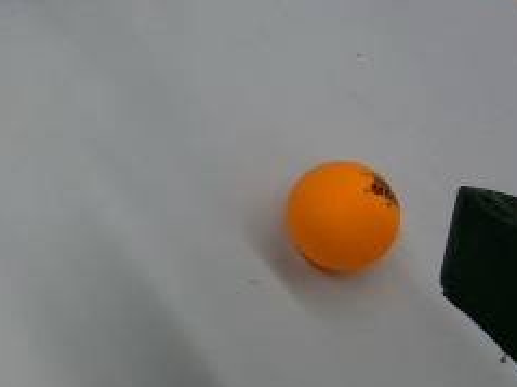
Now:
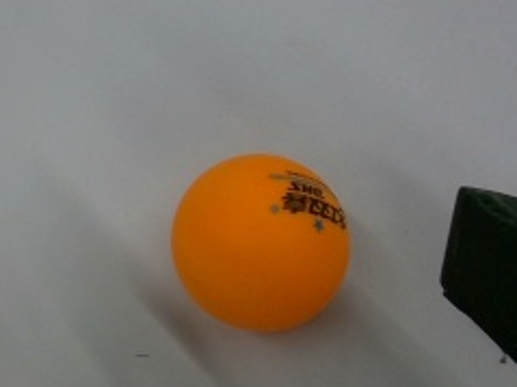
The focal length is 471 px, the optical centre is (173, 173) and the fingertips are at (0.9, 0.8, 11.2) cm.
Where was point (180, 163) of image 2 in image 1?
[280, 164]
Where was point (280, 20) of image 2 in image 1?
[346, 79]
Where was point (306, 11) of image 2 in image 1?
[364, 76]
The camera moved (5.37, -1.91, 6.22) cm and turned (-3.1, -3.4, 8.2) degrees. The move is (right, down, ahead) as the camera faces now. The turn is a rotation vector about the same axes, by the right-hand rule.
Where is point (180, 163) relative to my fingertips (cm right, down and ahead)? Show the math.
In image 1: (280, 164)
Lens distortion: small
Without the rotation = (280, 164) rotated by (3.1, 3.4, -8.2) degrees = (306, 121)
Parallax in x = 306 - 180 = 126 px
Pixels from centre = 306 - 173 = 133 px
Depth = (focal length * move right - pixels from centre * move ahead) / parallax = (471 * 5.37 - 133 * 6.22) / 126 = (2529.27 - 827.26) / 126 = 1702.01 / 126 = 13.5 cm
Right of the camera = (x - centre x) * depth / focal length = (180 - 173) * 13.5 / 471 = 0.2 cm
Down from the camera = (y - centre y) * depth / focal length = (163 - 173) * 13.5 / 471 = -0.3 cm
From the fingertips = (right, down, depth) - fingertips = (0.2, -0.3, 13.5) - (0.9, 0.8, 11.2) = (-0.7, -1.1, 2.3) cm
If I closed now, would that point be between the fingertips? no
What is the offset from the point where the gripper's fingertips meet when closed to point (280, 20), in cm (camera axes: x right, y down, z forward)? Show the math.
In image 1: (346, 79)
Lens distortion: small
Without the rotation = (346, 79) rotated by (3.1, 3.4, -8.2) degrees = (363, 23)
Parallax in x = 363 - 280 = 83 px
Pixels from centre = 363 - 173 = 190 px
Depth = (focal length * move right - pixels from centre * move ahead) / parallax = (471 * 5.37 - 190 * 6.22) / 83 = (2529.27 - 1181.8) / 83 = 1347.47 / 83 = 16.2 cm
Right of the camera = (x - centre x) * depth / focal length = (280 - 173) * 16.2 / 471 = 3.7 cm
Down from the camera = (y - centre y) * depth / focal length = (20 - 173) * 16.2 / 471 = -5.3 cm
From the fingertips = (right, down, depth) - fingertips = (3.7, -5.3, 16.2) - (0.9, 0.8, 11.2) = (2.8, -6.1, 5.0) cm
If I closed now, would that point be between the fingertips? no
